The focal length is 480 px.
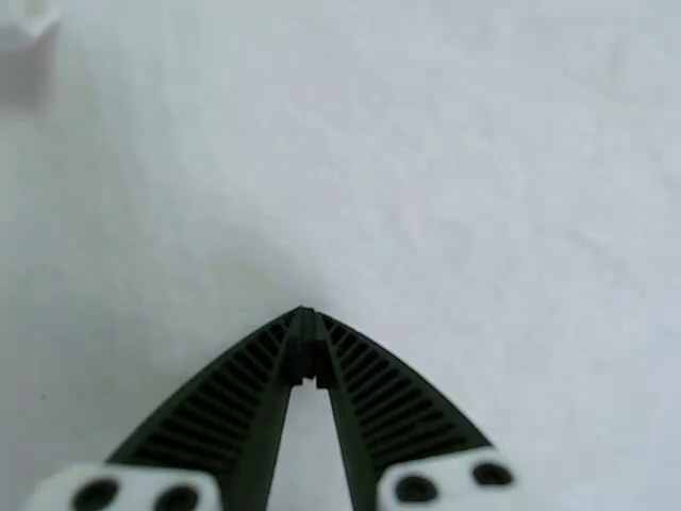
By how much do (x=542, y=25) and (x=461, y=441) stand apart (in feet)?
0.29

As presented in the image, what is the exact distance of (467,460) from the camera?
7.6cm

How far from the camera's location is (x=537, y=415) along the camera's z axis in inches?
4.86

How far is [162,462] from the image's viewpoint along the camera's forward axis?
7.9 centimetres

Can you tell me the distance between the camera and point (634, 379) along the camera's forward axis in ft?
0.39

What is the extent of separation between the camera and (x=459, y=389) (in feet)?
0.41

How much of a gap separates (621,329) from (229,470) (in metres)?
0.10

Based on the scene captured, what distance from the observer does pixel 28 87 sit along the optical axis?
12.1 cm

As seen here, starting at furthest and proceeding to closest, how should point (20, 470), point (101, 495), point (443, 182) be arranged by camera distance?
point (20, 470) > point (443, 182) > point (101, 495)

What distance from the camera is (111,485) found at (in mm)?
70

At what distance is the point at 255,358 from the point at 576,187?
8.3 cm

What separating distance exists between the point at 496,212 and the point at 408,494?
2.68 inches

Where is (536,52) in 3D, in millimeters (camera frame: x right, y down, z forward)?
(44, -45, 107)

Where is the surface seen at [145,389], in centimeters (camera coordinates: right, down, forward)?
(-5.4, 3.7, 13.4)

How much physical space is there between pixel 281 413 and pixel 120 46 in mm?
95

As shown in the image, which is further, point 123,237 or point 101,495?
point 123,237

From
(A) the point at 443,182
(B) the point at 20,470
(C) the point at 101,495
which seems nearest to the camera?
(C) the point at 101,495

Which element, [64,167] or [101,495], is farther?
[64,167]

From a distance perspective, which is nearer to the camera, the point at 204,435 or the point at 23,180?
the point at 204,435

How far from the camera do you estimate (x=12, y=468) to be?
0.14 m

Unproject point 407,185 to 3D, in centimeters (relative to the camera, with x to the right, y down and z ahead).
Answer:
(1.6, -1.7, 11.6)

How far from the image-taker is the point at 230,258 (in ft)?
0.41

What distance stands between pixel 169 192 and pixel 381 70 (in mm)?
60
